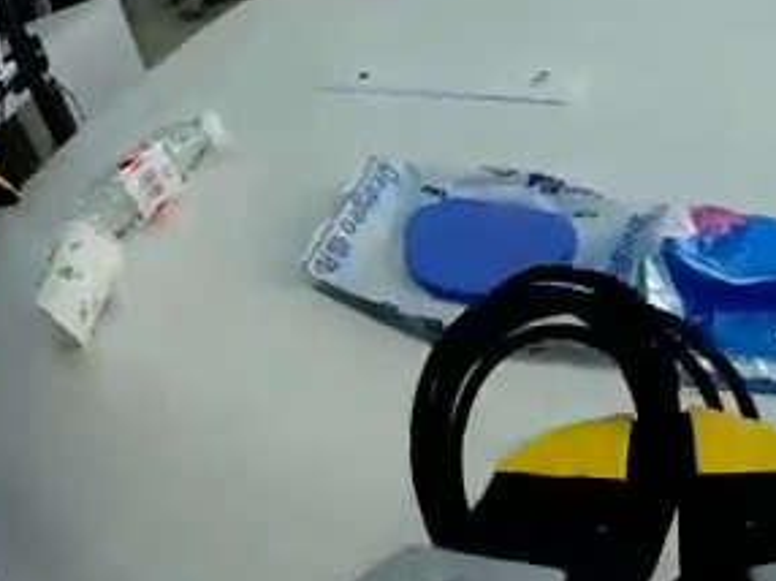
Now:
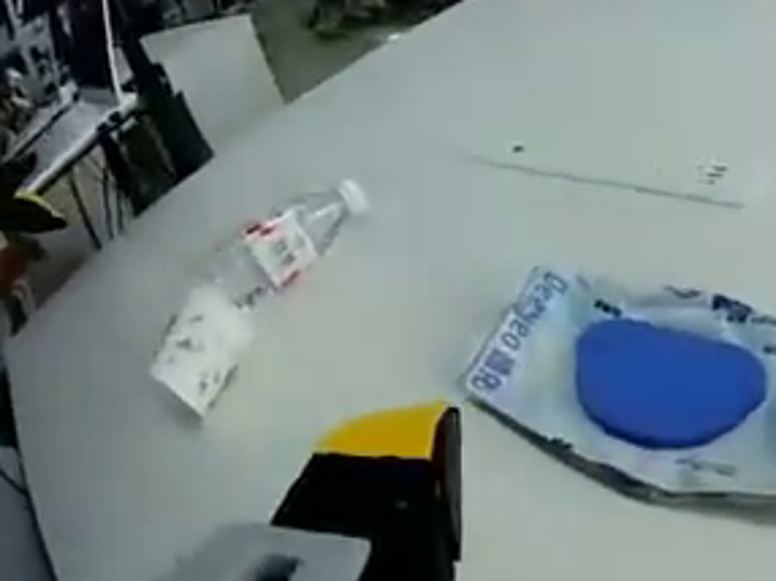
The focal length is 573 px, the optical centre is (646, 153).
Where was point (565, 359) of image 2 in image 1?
[396, 238]
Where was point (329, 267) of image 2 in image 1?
[193, 196]
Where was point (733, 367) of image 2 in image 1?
[547, 230]
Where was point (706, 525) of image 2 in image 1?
[525, 371]
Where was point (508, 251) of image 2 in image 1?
[350, 157]
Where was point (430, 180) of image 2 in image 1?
[283, 109]
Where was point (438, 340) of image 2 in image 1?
[287, 239]
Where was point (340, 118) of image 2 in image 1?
[203, 68]
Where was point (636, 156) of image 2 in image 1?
[468, 70]
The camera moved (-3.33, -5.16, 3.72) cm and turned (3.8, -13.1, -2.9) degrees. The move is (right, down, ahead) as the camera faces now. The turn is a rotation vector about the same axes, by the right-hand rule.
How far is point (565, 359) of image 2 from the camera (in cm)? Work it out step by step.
In image 1: (396, 238)
Lens distortion: too large to triangulate
Depth by eye ≈ 32.2 cm
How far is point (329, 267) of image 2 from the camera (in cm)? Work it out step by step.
In image 1: (193, 196)
Lens distortion: too large to triangulate
Depth by eye ≈ 43.2 cm
